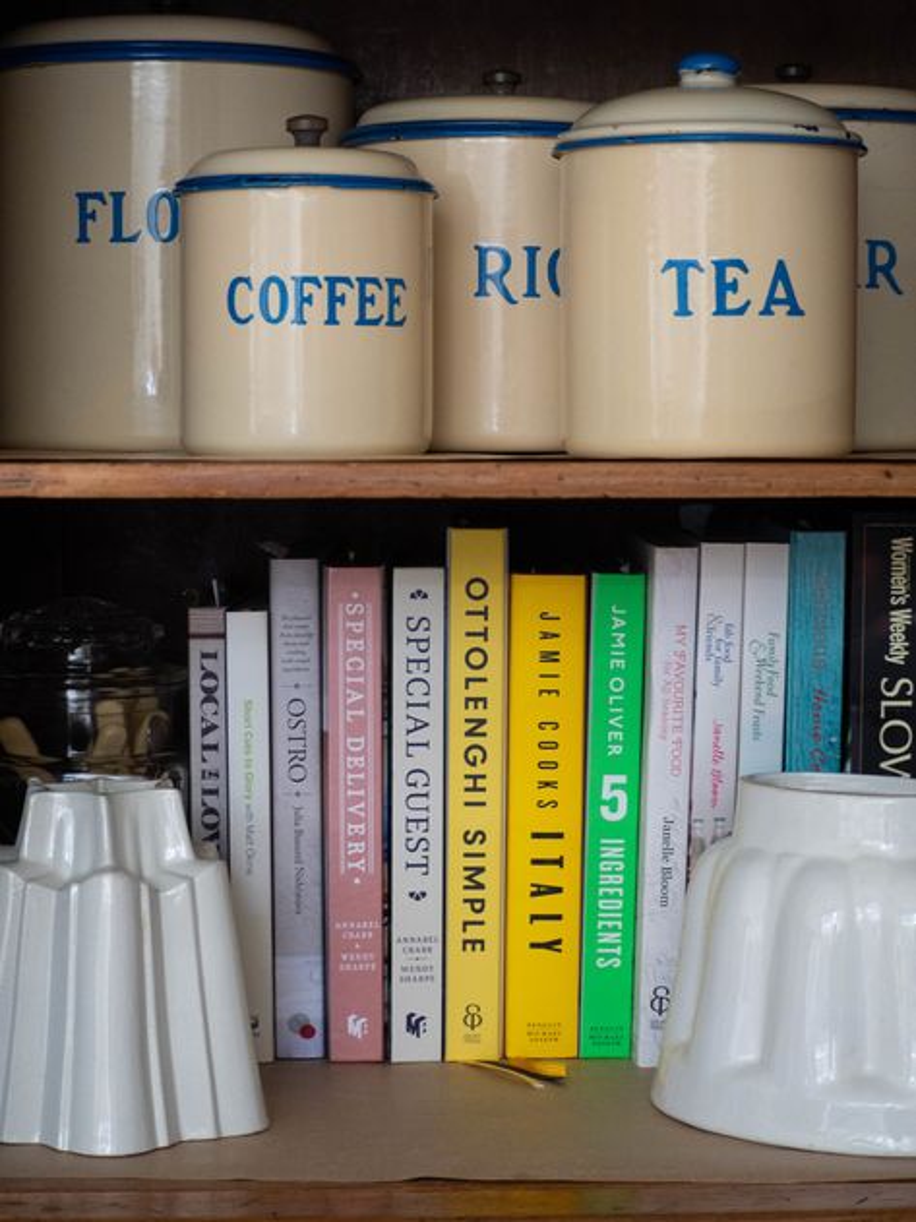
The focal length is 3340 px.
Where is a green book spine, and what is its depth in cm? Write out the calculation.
Position in the image: (610, 810)
Opposite edges: (603, 1054), (618, 574)
Size in pixels = sqrt((618 - 603)**2 + (1054 - 574)**2) = 480 px
Actual size ~ 25.3 cm
Distance from the camera = focal length * actual size / size in pixels = 3340 * 25.3 / 480 = 176.0 cm
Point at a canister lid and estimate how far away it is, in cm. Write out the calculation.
Position in the image: (707, 115)
Opposite edges: (560, 138), (858, 138)
Size in pixels = 858 - 560 = 298 px
Actual size ~ 14.2 cm
Distance from the camera = focal length * actual size / size in pixels = 3340 * 14.2 / 298 = 159.2 cm
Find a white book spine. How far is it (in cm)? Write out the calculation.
Position in the image: (665, 787)
Opposite edges: (649, 1066), (676, 547)
Size in pixels = sqrt((676 - 649)**2 + (1066 - 547)**2) = 520 px
Actual size ~ 27.2 cm
Distance from the camera = focal length * actual size / size in pixels = 3340 * 27.2 / 520 = 174.7 cm
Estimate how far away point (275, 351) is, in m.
1.610
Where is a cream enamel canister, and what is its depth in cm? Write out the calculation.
Position in the image: (707, 272)
Opposite edges: (707, 55), (711, 454)
Size in pixels = sqrt((711 - 707)**2 + (454 - 55)**2) = 399 px
Actual size ~ 19.1 cm
Distance from the camera = focal length * actual size / size in pixels = 3340 * 19.1 / 399 = 159.9 cm
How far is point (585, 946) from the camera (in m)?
1.774
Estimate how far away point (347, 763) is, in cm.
175.5
